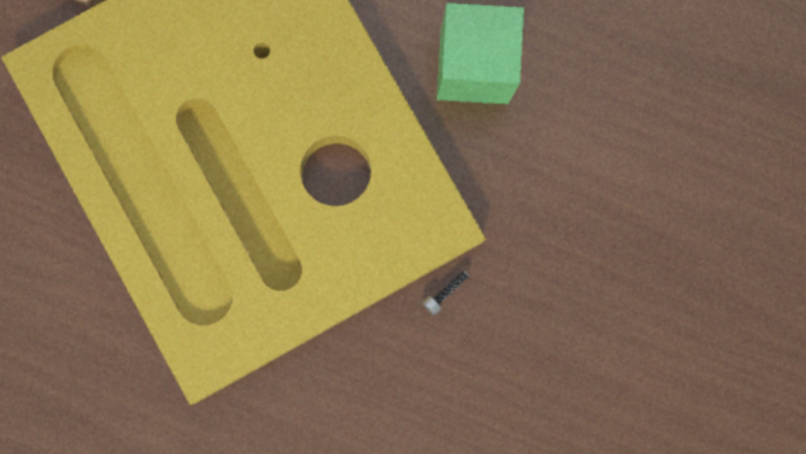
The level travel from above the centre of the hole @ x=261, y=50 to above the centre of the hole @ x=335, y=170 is 0.05 meters.
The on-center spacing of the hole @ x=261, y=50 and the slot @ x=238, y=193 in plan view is 0.06 meters.
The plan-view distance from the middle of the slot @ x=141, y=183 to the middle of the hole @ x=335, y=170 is 0.07 meters.
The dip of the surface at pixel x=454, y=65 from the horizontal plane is 0 degrees.
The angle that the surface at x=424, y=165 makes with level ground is 0 degrees.
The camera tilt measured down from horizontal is 82 degrees.
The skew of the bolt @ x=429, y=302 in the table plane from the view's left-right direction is 43 degrees.
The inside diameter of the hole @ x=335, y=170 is 0.03 meters.
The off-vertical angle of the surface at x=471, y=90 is 0 degrees.
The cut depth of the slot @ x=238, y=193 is 0.01 meters.
